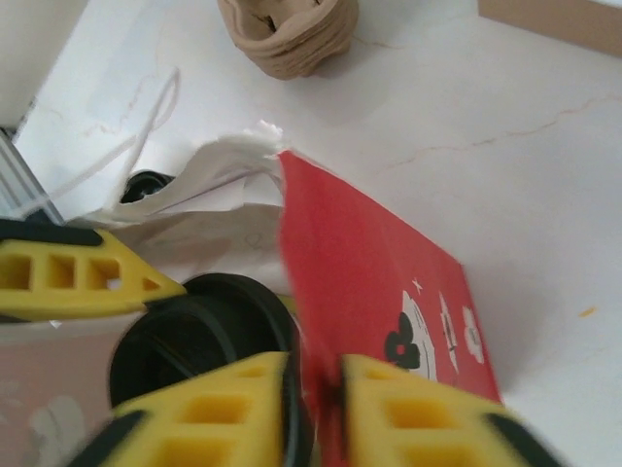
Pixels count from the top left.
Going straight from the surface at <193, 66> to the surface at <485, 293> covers 41 cm.
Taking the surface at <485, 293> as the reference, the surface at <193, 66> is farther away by 16 cm.
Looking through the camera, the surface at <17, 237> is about 11 cm away.
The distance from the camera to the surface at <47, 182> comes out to 57 cm.
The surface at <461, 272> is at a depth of 30 cm.
